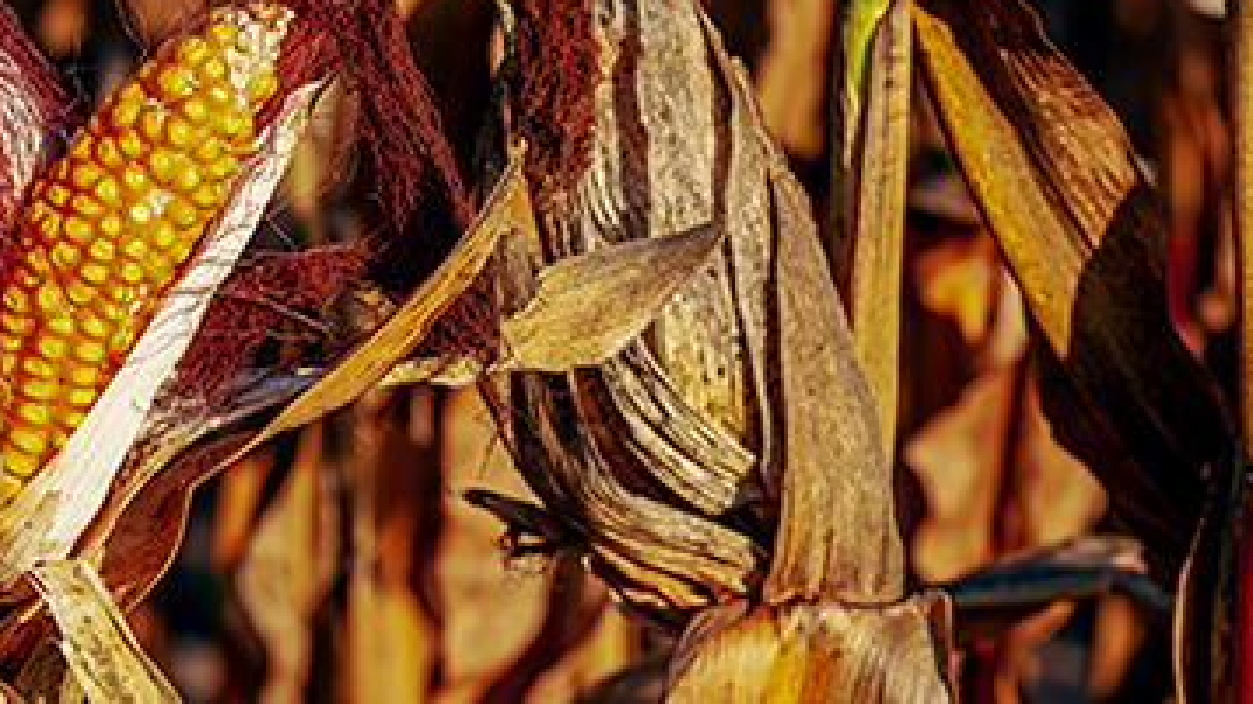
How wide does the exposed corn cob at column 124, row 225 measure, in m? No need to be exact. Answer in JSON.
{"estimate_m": 0.05}
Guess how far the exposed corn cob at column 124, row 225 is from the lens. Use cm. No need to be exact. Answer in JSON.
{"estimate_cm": 64}
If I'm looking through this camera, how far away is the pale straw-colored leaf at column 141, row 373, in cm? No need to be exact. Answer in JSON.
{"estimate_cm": 67}
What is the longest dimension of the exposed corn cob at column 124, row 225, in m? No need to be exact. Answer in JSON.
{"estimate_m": 0.16}
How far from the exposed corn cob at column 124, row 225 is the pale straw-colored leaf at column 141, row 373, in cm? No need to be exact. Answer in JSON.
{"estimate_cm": 5}
